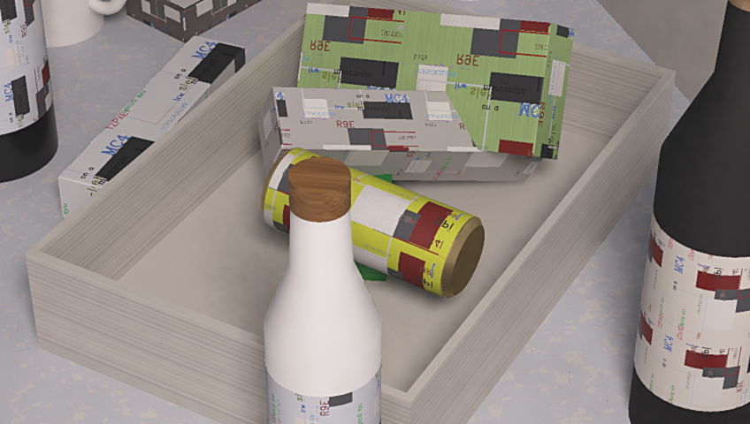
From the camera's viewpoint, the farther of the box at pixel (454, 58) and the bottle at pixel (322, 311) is the box.
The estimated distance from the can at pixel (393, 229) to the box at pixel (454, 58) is 17.0 centimeters.
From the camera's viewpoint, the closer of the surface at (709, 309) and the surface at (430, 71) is the surface at (709, 309).
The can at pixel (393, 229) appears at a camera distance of 104.8 centimeters.
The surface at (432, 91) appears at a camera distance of 116.7 centimeters.
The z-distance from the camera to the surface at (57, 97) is 130.5 centimeters.
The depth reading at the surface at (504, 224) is 117.6 centimeters.
